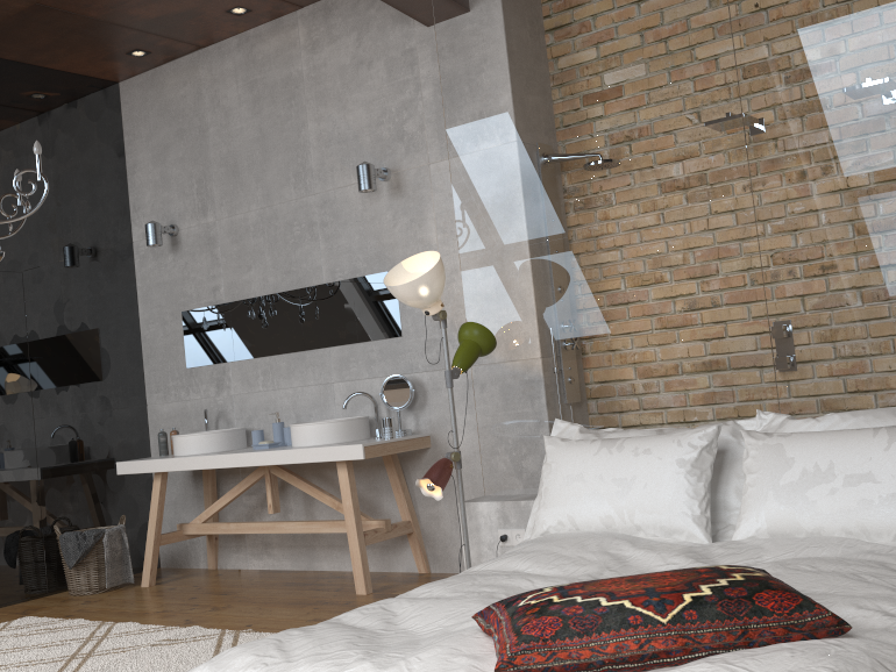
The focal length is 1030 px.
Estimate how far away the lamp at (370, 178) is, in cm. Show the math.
Edge pixels: (357, 177), (389, 177)
Real size ≈ 18.2 cm
Size in pixels = 389 - 357 = 32 px
Distance from the camera = focal length × real size / size in pixels = 1030 × 18.2 / 32 = 585.8 cm
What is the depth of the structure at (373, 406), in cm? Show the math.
Edge pixels: (343, 401), (381, 436)
Real size ≈ 28.8 cm
Size in pixels = √((381 - 343)² + (436 - 401)²) = 52 px
Distance from the camera = focal length × real size / size in pixels = 1030 × 28.8 / 52 = 570.5 cm
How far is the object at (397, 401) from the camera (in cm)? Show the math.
Edge pixels: (413, 386), (397, 436)
Real size ≈ 28.9 cm
Size in pixels = √((413 - 397)² + (436 - 386)²) = 52 px
Distance from the camera = focal length × real size / size in pixels = 1030 × 28.9 / 52 = 572.4 cm
